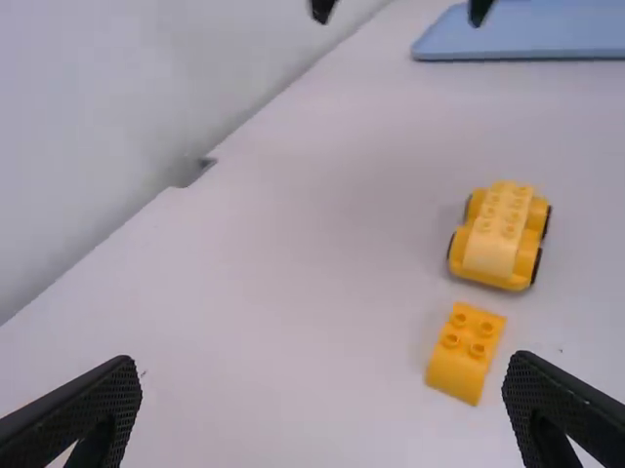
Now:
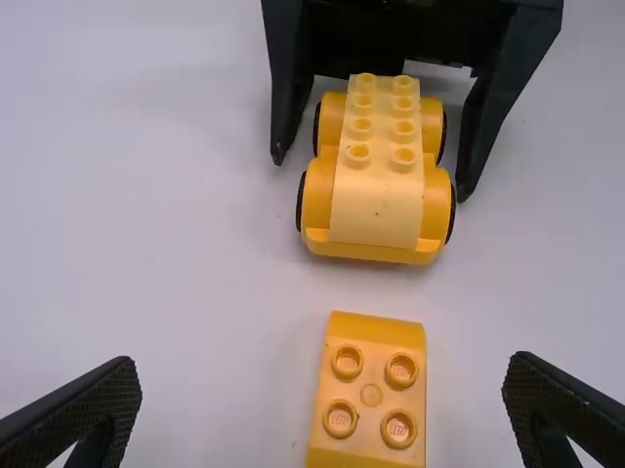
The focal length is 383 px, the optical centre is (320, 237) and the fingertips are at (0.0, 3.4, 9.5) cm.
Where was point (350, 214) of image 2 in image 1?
[474, 256]
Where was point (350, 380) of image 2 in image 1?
[459, 328]
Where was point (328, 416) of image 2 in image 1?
[445, 339]
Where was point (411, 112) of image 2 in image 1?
[522, 207]
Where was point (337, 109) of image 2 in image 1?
[480, 200]
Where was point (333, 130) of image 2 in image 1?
[475, 211]
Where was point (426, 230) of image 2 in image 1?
[516, 270]
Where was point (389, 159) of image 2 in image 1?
[501, 230]
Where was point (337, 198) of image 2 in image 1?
[468, 247]
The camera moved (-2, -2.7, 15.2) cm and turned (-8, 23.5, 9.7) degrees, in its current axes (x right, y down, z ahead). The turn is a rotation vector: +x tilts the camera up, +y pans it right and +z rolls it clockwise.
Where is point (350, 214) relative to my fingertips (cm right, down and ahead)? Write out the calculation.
Same point in image 1: (474, 256)
Lens distortion: small
With the camera's turn undone = (474, 256) rotated by (8, -23.5, -9.7) degrees = (307, 191)
Shift in x = 307 − 350 = -43 px
Pixels from centre = 307 − 320 = -13 px
Depth = (focal length × move right − pixels from centre × move ahead) / shift = (383 × (-2) − (-13) × 15.2) / (-43) = (-766 − (-197.6)) / (-43) = -568.4 / (-43) = 13.2 cm
Right of the camera = (x − centre x) × depth / focal length = (350 − 320) × 13.2 / 383 = 1.0 cm
Down from the camera = (y − centre y) × depth / focal length = (214 − 237) × 13.2 / 383 = -0.8 cm
Offset = (right, down, depth) − fingertips = (1.0, -0.8, 13.2) − (0.0, 3.4, 9.5) = (1.0, -4.2, 3.7) cm
Between the fingers? no
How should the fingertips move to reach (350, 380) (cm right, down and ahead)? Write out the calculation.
Same point in image 1: (459, 328)
Lens distortion: small
With the camera's turn undone = (459, 328) rotated by (8, -23.5, -9.7) degrees = (303, 259)
Shift in y = 259 − 380 = -121 px
Pixels from centre = 259 − 237 = 22 px
Depth = (focal length × move down − pixels from centre × move ahead) / shift = (383 × (-2.7) − 22 × 15.2) / (-121) = (-1034.1 − 334.4) / (-121) = -1368.5 / (-121) = 11.3 cm
Right of the camera = (x − centre x) × depth / focal length = (350 − 320) × 11.3 / 383 = 0.9 cm
Down from the camera = (y − centre y) × depth / focal length = (380 − 237) × 11.3 / 383 = 4.2 cm
Offset = (right, down, depth) − fingertips = (0.9, 4.2, 11.3) − (0.0, 3.4, 9.5) = (0.9, 0.8, 1.8) cm
Between the fingers? maybe
